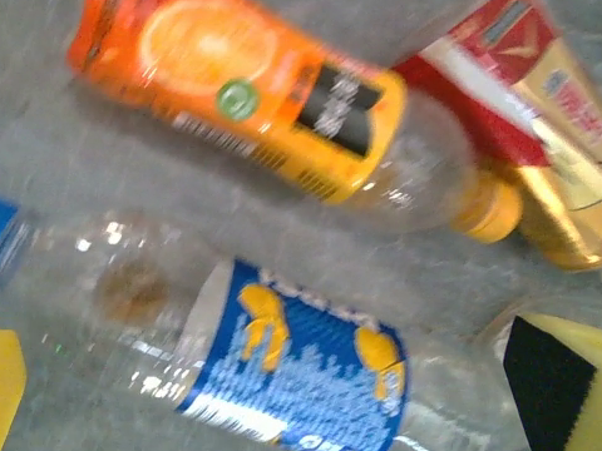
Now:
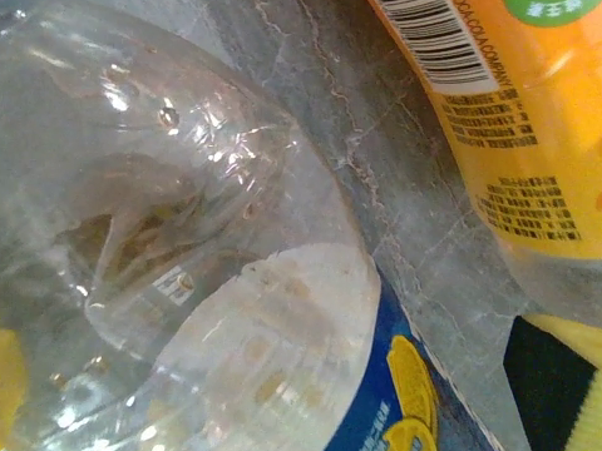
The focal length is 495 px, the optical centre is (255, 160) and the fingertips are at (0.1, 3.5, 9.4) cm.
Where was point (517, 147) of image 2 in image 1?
[286, 161]
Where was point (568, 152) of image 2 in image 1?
[301, 155]
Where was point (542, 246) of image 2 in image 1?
[337, 197]
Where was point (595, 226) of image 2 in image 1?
[338, 179]
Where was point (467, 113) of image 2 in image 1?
[259, 158]
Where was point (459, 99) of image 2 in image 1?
[250, 155]
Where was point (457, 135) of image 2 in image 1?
[268, 168]
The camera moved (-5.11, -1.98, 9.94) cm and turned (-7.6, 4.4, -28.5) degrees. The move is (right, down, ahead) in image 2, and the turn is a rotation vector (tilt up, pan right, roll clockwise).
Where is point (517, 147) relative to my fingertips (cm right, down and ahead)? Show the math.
Match in image 1: (286, 161)
Lens distortion: small
With the camera's turn undone = (286, 161) rotated by (7.6, -4.4, 28.5) degrees = (261, 103)
Disparity in x = 261 - 517 = -256 px
Pixels from centre = 261 - 255 = 6 px
Depth = (focal length * move right - pixels from centre * move ahead) / disparity = (495 * (-5.11) - 6 * 9.94) / (-256) = (-2529.45 - 59.64) / (-256) = -2589.09 / (-256) = 10.1 cm
Right of the camera = (x - centre x) * depth / focal length = (517 - 255) * 10.1 / 495 = 5.3 cm
Down from the camera = (y - centre y) * depth / focal length = (147 - 160) * 10.1 / 495 = -0.3 cm
Offset = (right, down, depth) - fingertips = (5.3, -0.3, 10.1) - (0.1, 3.5, 9.4) = (5.2, -3.8, 0.7) cm
If I closed now, would that point be between the fingertips? no
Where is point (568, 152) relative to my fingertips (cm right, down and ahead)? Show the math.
Match in image 1: (301, 155)
Lens distortion: small
With the camera's turn undone = (301, 155) rotated by (7.6, -4.4, 28.5) degrees = (277, 105)
Disparity in x = 277 - 568 = -291 px
Pixels from centre = 277 - 255 = 22 px
Depth = (focal length * move right - pixels from centre * move ahead) / disparity = (495 * (-5.11) - 22 * 9.94) / (-291) = (-2529.45 - 218.68) / (-291) = -2748.13 / (-291) = 9.4 cm
Right of the camera = (x - centre x) * depth / focal length = (568 - 255) * 9.4 / 495 = 5.9 cm
Down from the camera = (y - centre y) * depth / focal length = (152 - 160) * 9.4 / 495 = -0.2 cm
Offset = (right, down, depth) - fingertips = (5.9, -0.2, 9.4) - (0.1, 3.5, 9.4) = (5.8, -3.7, 0.0) cm
If I closed now, would that point be between the fingertips? no
